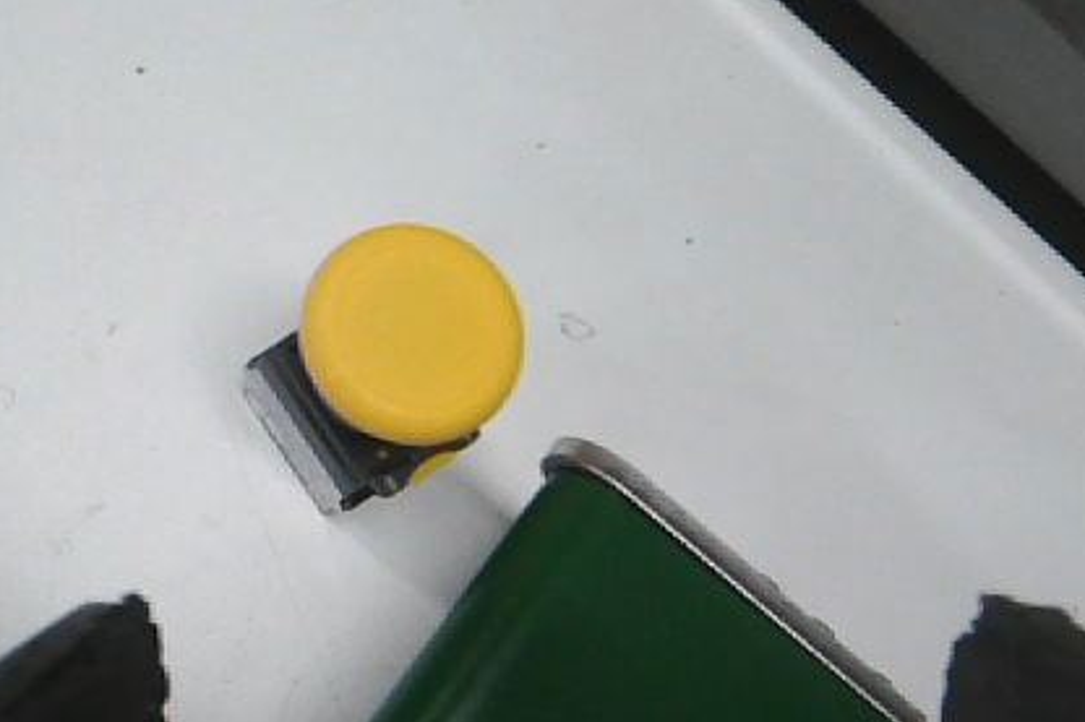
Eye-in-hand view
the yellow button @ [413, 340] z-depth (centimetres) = 21.1
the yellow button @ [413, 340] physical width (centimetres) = 3.7
